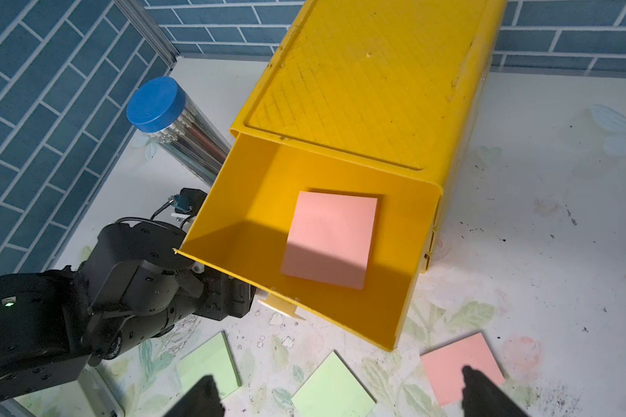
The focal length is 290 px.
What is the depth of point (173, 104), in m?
0.324
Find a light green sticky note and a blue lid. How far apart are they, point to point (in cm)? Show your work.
Light green sticky note: pixel (333, 403), depth ≈ 35.7 cm
Blue lid: pixel (158, 101), depth ≈ 33.0 cm
Gap across the image ≈ 39.2 cm
Depth gap = 35.7 − 33.0 = 2.7 cm
Distance = √(gap across the image² + depth gap²) = √(39.2² + 2.7²) = 39.3 cm
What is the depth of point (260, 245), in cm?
28.7
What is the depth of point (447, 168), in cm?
19.7
